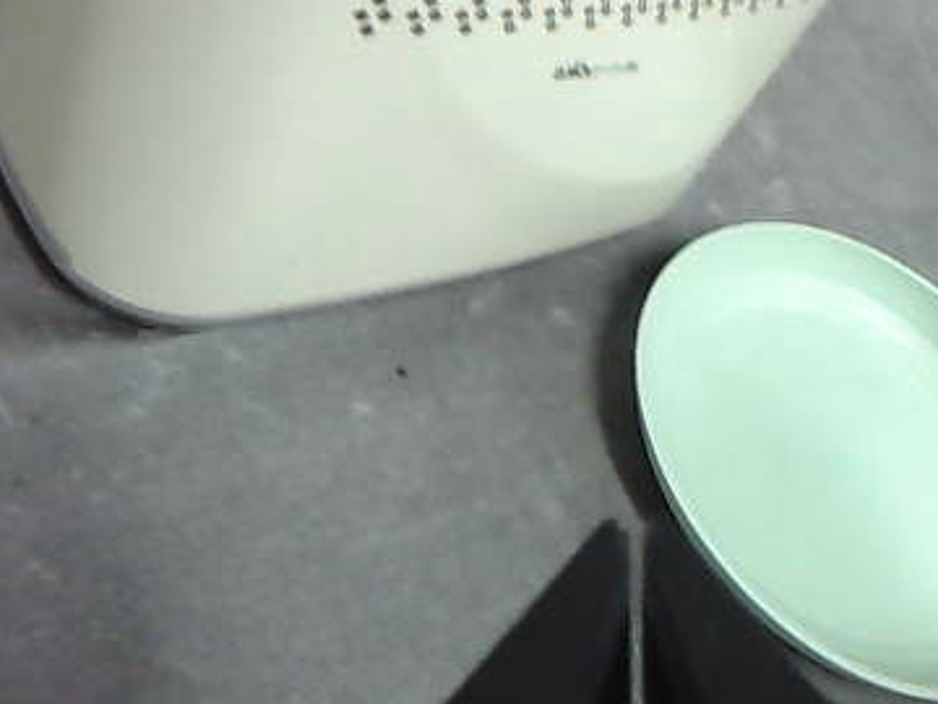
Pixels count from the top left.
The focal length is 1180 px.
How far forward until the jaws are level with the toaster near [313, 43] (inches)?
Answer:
~6.7 inches
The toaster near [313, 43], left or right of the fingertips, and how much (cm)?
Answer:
Left 7.6 centimetres
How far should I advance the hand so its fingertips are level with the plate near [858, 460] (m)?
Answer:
~0.308 metres
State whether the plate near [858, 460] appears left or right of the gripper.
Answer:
Right
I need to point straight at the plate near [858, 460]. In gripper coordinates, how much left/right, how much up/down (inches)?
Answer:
Right 3.4 inches and down 6.5 inches
